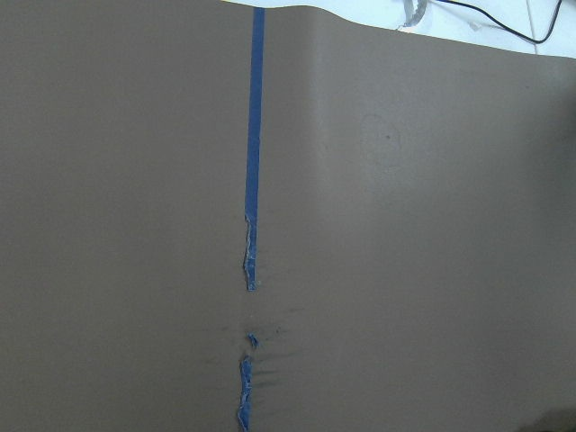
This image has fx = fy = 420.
[request] Point (292,338) or point (357,138): which one is farther away from the camera?
[reply] Point (357,138)
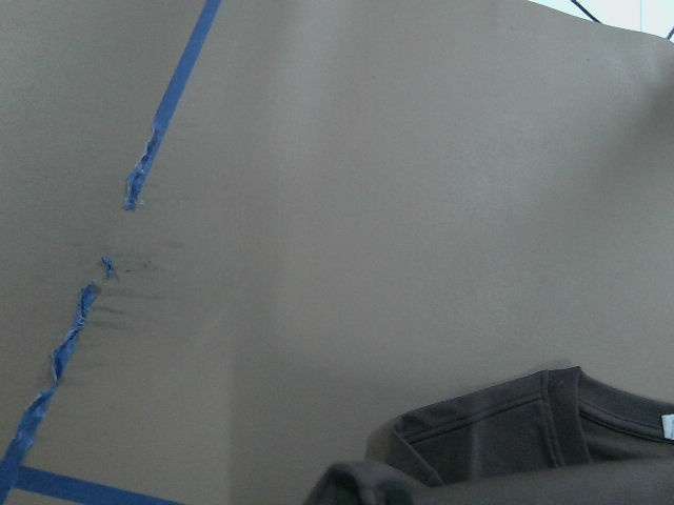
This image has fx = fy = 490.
[request] Point (519,174) or point (210,249): which one is farther away from the camera?
[reply] Point (519,174)
